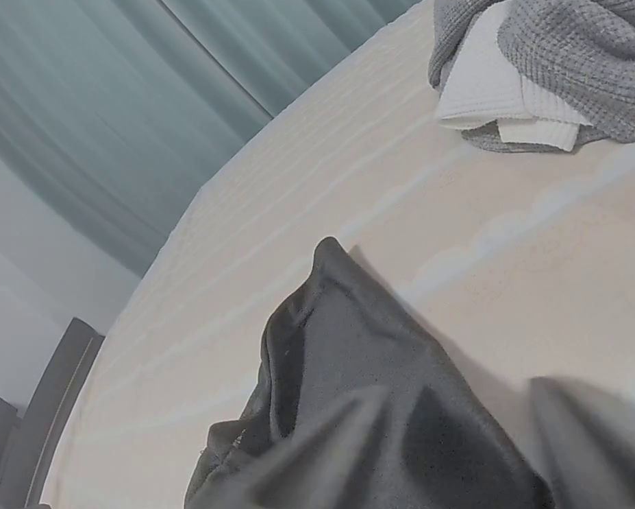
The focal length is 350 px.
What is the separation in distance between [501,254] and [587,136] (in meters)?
0.063

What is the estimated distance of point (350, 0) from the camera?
1.082m

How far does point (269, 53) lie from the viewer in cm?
129.3

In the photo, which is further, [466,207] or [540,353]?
[466,207]

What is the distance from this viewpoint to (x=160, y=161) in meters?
1.808

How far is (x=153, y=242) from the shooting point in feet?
7.520

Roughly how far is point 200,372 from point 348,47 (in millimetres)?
1257

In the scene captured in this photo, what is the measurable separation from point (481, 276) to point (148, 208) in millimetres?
2235

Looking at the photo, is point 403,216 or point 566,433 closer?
point 566,433

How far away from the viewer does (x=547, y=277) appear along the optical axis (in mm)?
100

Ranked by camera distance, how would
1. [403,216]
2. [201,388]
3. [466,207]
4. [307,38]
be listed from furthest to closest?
[307,38], [201,388], [403,216], [466,207]

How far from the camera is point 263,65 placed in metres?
1.333

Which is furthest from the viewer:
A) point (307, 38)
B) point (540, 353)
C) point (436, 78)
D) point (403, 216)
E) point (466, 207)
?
point (307, 38)

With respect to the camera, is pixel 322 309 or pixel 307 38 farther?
pixel 307 38

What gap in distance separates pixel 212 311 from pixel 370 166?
20.4 cm

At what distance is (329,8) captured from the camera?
1.120 m

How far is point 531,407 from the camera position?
86 millimetres

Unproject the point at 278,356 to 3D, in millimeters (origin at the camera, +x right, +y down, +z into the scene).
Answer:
(-22, 54, 198)

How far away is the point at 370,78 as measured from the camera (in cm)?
48.7

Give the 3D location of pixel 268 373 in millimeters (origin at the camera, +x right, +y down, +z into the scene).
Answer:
(-28, 63, 197)

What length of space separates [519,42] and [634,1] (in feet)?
0.156

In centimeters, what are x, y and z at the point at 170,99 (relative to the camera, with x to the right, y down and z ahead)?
(-69.6, -65.4, 154.4)

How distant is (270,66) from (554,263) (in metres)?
1.456
